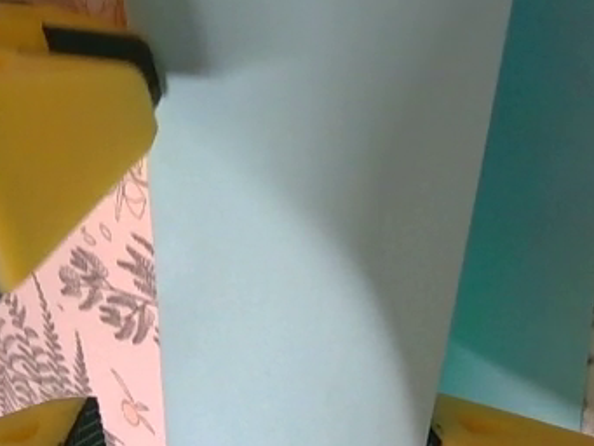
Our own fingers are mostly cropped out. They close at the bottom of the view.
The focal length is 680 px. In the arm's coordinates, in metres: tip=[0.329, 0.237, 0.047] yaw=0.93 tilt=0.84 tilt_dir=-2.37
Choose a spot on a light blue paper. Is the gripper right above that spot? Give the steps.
Light blue paper: at (519, 345)
Going straight down, the gripper lands at: (395, 332)
Error right in the image ≈ 0.020 m
Error up in the image ≈ 0.006 m
Image right, in the arm's axes = (cos(yaw), sin(yaw)) = (cos(0.93), sin(0.93)) = (0.598, 0.802)
Image up, in the arm's axes = (-sin(yaw), cos(yaw)) = (-0.802, 0.598)
Move = error right × image right + error up × image up = 0.020 × (0.598, 0.802) + 0.006 × (-0.802, 0.598) = (0.007, 0.020) m
Goal = tip + move = (0.329, 0.237) + (0.007, 0.020) = (0.336, 0.257) m
Distance to move = √(0.007² + 0.020²) = 0.021 m
Lined up (within 0.02 m)? 0.021 ≥ 0.02, so no
